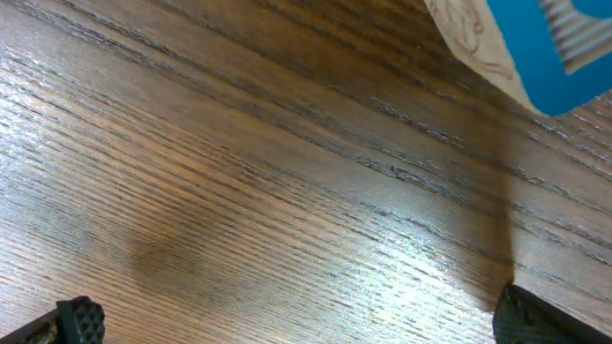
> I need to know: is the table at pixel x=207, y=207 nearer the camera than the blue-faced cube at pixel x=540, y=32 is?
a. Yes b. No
b.
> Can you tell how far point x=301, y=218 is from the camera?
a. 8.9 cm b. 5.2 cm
a.
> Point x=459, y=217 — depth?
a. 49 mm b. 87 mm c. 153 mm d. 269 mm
b.
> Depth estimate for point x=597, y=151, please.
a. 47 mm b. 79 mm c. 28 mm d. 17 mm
b.
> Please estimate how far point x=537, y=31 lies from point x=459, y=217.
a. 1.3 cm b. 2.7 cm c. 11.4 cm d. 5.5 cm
d.
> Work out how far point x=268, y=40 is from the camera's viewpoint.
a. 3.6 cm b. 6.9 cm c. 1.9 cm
b.
